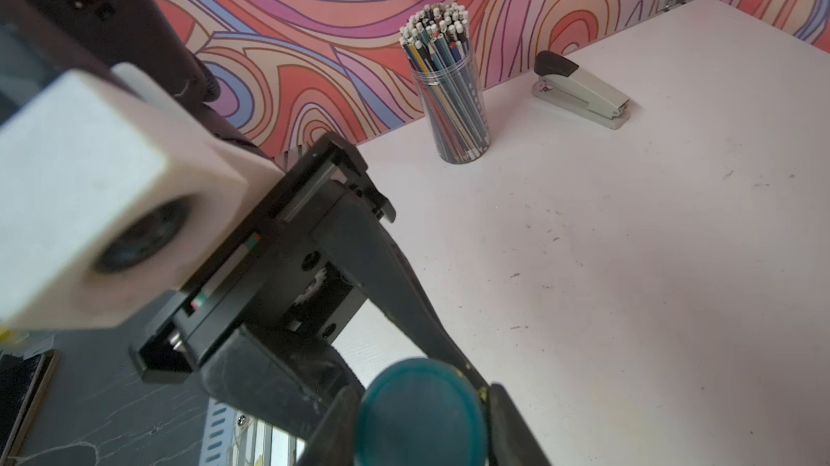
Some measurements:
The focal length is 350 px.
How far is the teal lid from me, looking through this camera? Maybe 8.5 cm.
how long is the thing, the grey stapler 14.3 cm, roughly.
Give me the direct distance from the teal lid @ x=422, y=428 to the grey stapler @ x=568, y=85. Roughly 50.6 cm.
